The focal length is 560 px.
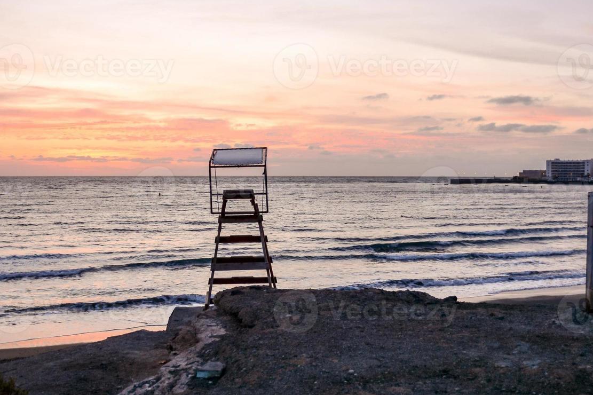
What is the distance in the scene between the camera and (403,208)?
203ft

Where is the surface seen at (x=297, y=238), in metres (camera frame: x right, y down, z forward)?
(0.09, 2.49, 33.94)

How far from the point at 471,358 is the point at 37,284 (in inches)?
707

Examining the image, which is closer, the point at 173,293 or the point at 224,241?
the point at 224,241

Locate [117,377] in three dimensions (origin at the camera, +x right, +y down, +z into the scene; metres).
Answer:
(-2.72, 2.75, 8.67)

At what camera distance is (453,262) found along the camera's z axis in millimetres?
24953

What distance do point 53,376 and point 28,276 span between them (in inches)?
593

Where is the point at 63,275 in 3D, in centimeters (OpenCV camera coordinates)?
(-906, 306, 2234)

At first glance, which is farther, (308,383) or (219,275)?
(219,275)

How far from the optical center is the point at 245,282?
12645mm

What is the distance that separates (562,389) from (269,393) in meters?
3.26

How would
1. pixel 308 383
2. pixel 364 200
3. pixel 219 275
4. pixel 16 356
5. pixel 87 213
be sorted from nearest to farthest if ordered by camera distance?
pixel 308 383 → pixel 16 356 → pixel 219 275 → pixel 87 213 → pixel 364 200

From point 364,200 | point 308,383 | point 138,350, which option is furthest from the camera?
point 364,200

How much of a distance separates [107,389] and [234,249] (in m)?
24.5

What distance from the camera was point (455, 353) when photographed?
7194mm

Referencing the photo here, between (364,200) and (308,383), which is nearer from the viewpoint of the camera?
(308,383)

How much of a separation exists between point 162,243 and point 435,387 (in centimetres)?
2759

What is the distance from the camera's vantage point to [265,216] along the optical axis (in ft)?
169

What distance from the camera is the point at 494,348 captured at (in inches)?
288

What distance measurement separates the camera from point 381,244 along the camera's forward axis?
3080 cm

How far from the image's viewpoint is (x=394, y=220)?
4632cm

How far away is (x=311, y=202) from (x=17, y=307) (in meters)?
55.3

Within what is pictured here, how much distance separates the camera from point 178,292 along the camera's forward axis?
18814mm
